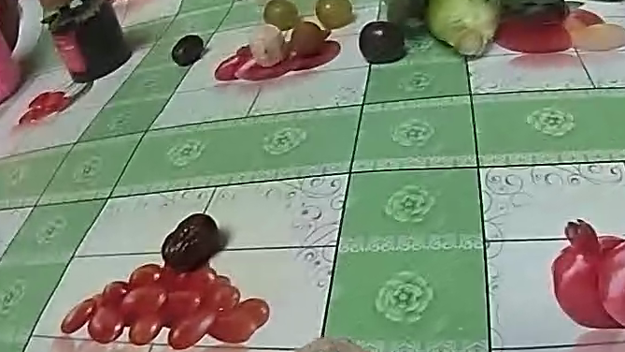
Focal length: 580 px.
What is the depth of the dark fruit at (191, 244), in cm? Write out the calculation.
Real span ≈ 2.6 cm
Endpoints: (169, 267), (214, 222)
Span in pixels = √((214 - 169)² + (267 - 222)²) = 64 px
Distance from the camera = focal length · real span / span in pixels = 580 · 2.6 / 64 = 23.6 cm
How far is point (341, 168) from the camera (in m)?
0.267
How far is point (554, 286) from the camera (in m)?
0.194
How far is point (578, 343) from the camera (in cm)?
17.5
